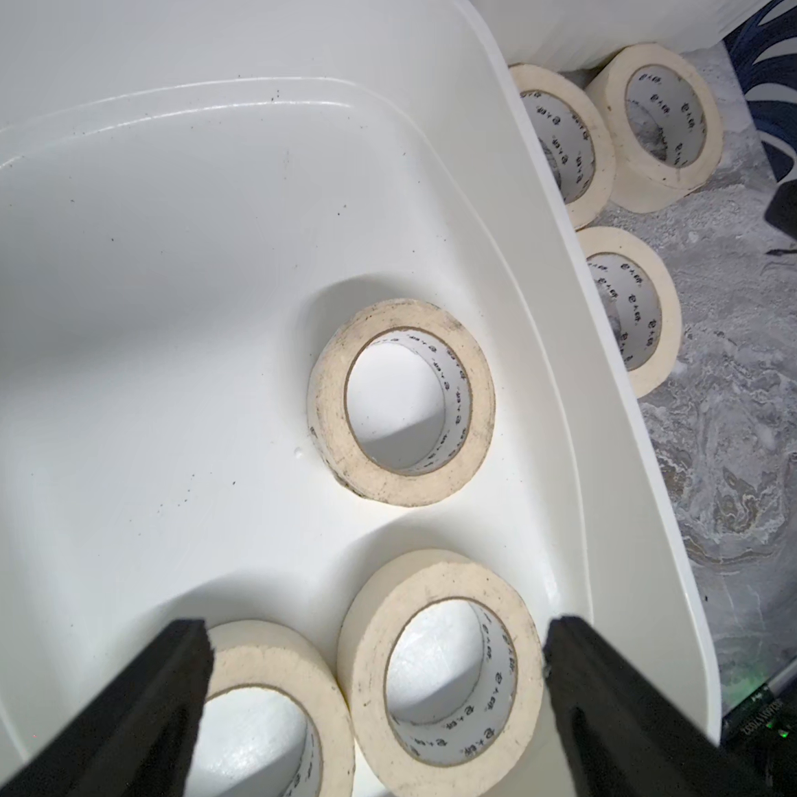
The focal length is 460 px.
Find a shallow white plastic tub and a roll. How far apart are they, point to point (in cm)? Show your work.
Shallow white plastic tub: at (74, 213), depth ≈ 26.1 cm
Roll: at (440, 762), depth ≈ 24.6 cm
Offset across the image ≈ 34.7 cm
Depth offset = 26.1 − 24.6 = 1.5 cm
Distance = √(offset across the image² + depth offset²) = √(34.7² + 1.5²) = 34.7 cm
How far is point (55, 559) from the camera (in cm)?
23.7
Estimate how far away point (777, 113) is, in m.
0.479
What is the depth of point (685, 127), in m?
0.378
